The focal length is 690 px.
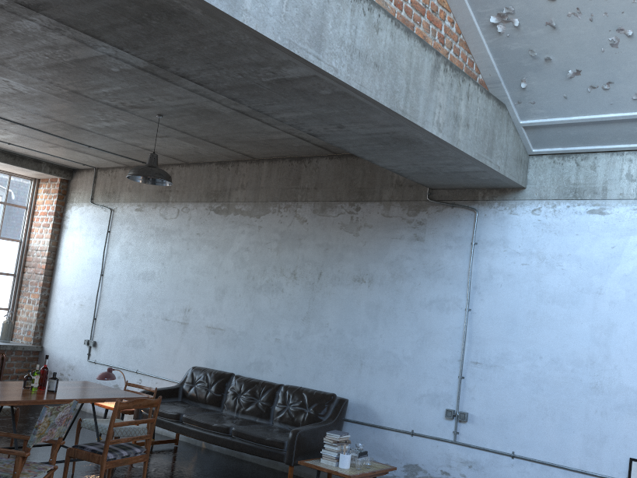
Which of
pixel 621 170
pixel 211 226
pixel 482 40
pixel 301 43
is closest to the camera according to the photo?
pixel 301 43

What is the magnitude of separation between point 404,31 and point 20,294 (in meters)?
9.61

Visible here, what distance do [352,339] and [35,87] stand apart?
4.39m

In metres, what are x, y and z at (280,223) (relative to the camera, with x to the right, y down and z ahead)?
(-0.49, -0.20, 8.98)

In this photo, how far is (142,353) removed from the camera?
10243 mm

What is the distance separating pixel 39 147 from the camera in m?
10.6

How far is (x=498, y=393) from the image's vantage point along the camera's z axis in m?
6.81

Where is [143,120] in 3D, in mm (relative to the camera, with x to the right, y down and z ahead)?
(-2036, -1383, 8119)

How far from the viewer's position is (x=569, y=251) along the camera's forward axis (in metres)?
6.59

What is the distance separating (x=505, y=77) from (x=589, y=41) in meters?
0.87

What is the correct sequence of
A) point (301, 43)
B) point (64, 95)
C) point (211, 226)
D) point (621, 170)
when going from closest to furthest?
point (301, 43) < point (621, 170) < point (64, 95) < point (211, 226)

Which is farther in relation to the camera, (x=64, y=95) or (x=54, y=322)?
(x=54, y=322)

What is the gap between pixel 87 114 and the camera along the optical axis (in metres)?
8.16

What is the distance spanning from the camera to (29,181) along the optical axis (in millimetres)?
12491

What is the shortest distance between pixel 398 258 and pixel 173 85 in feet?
10.1

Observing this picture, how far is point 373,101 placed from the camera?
190 inches

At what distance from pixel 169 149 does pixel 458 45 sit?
16.0ft

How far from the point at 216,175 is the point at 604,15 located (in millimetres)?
5941

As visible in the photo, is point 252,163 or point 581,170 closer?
point 581,170

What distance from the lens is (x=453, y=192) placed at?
7488 mm

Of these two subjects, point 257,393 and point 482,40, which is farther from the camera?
point 257,393

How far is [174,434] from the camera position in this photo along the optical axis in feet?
31.4

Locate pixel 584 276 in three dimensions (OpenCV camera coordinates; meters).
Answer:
(2.53, 0.36, 6.47)
